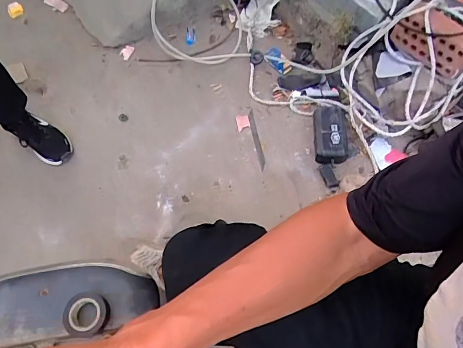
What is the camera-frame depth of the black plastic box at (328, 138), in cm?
119.4
